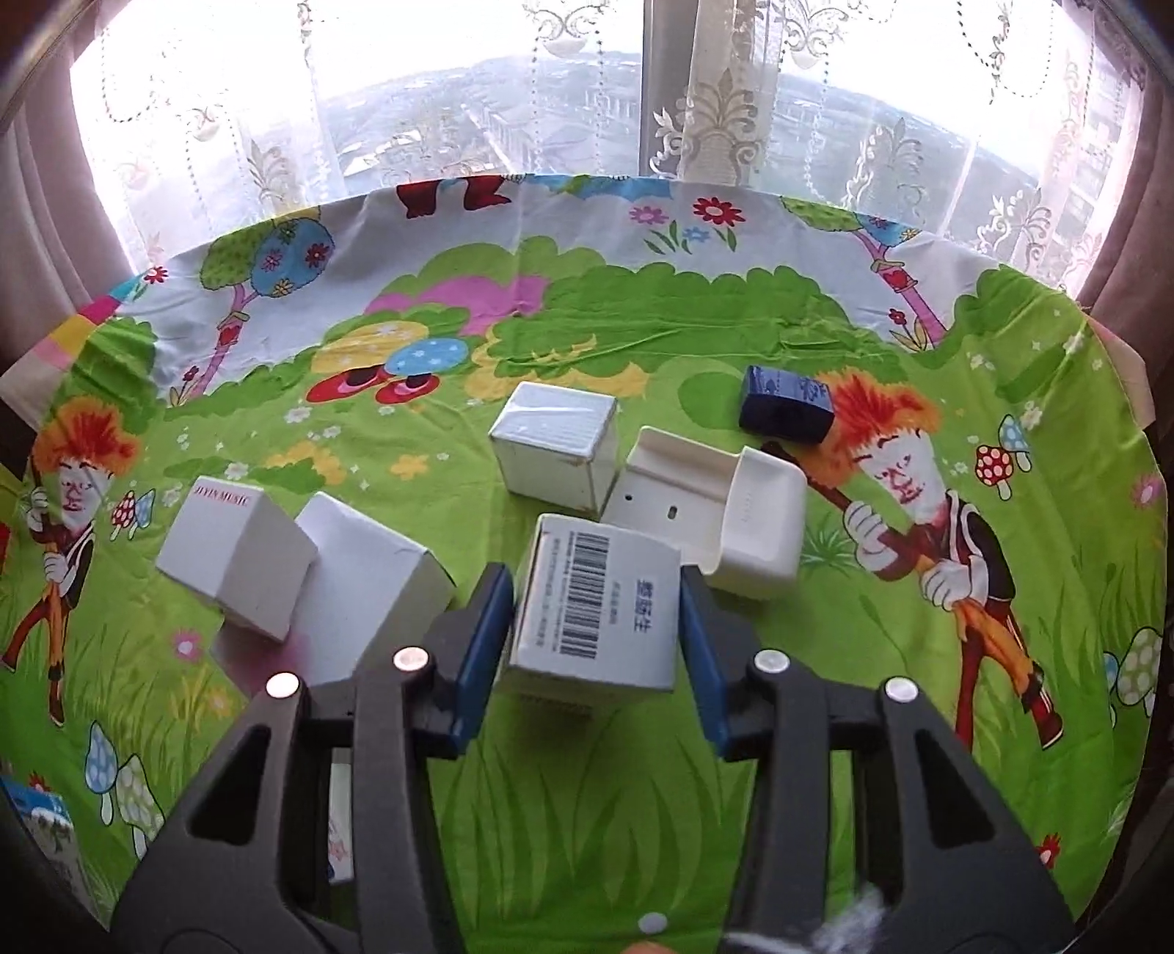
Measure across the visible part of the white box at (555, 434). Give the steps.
Actual size ≈ 4.9 cm
Endpoints: (543, 500), (565, 388)
Apparent size = sqrt((565 - 543)^2 + (500 - 388)^2) = 114 px
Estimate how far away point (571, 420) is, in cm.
17.4
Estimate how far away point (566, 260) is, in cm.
31.5
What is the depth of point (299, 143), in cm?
28.8
